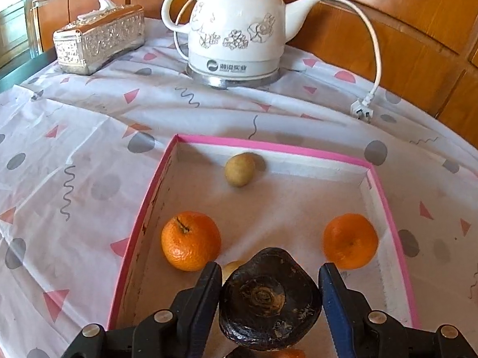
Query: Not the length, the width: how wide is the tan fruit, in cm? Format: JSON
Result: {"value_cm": 2.8}
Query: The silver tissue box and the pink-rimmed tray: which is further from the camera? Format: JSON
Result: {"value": "silver tissue box"}
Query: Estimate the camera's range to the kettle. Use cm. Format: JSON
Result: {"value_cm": 27.5}
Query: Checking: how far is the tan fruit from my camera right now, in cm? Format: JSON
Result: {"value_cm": 20.7}
